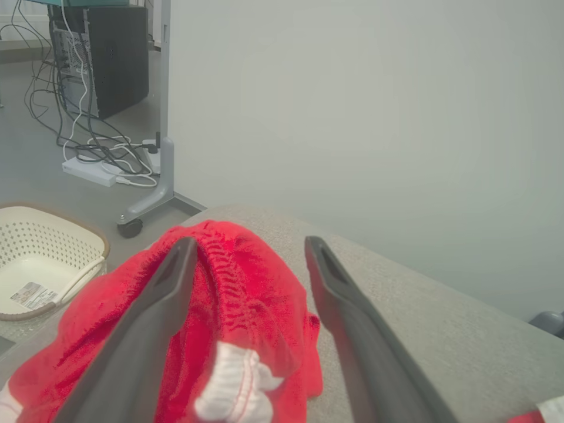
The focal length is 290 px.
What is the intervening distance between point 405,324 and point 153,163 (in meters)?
1.019

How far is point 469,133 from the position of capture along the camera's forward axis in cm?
49.6

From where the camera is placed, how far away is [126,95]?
137.9 cm

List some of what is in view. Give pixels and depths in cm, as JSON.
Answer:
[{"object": "grey wheeled stand leg", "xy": [156, 200], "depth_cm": 81.7}, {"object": "white power strip", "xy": [91, 172], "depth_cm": 91.1}, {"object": "cream perforated laundry basket", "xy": [27, 241], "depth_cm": 58.7}, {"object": "printed label", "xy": [34, 294], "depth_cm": 53.0}, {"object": "black computer tower", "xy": [106, 55], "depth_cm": 117.4}]

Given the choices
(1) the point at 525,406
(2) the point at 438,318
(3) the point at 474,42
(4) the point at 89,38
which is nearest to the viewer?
(1) the point at 525,406

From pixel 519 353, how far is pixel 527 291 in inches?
15.10

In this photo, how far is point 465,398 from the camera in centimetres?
21.7

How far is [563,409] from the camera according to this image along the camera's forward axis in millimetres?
202

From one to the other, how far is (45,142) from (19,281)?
72.9cm

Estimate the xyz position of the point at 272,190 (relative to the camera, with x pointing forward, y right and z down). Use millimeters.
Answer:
(693, -21, -50)

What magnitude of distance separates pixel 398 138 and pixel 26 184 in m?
1.051

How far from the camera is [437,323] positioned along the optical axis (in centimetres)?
28.0

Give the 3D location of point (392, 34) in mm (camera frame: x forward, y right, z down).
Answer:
(477, 176, -282)

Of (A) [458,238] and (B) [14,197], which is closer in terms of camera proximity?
(A) [458,238]

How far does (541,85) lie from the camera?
0.435m

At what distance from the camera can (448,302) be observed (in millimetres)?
314

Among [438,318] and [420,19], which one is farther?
[420,19]

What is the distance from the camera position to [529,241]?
0.529 metres
